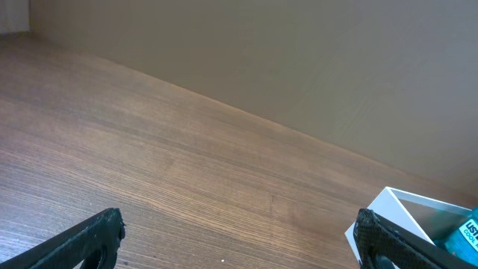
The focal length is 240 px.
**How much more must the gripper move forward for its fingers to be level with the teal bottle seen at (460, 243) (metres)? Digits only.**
0.171

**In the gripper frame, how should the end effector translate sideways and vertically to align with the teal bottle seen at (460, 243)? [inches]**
right by 12.5 / down by 8.6

